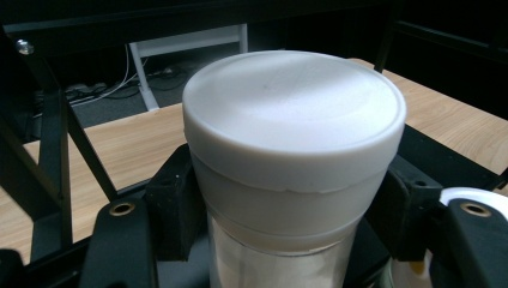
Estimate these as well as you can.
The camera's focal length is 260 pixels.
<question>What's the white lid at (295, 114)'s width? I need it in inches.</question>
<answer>approximately 1.6 in</answer>
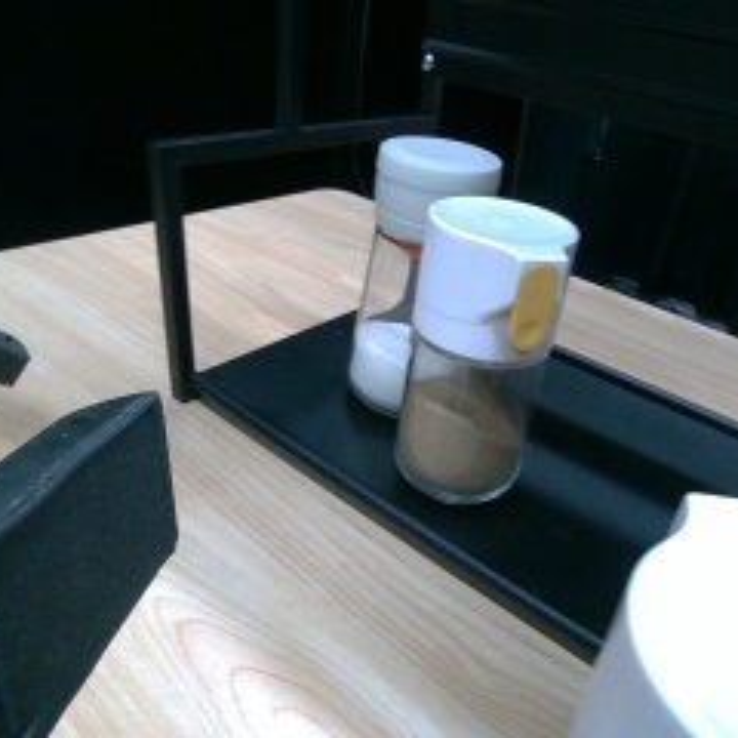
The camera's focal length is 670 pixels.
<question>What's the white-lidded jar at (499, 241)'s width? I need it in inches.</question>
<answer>approximately 2.0 in</answer>
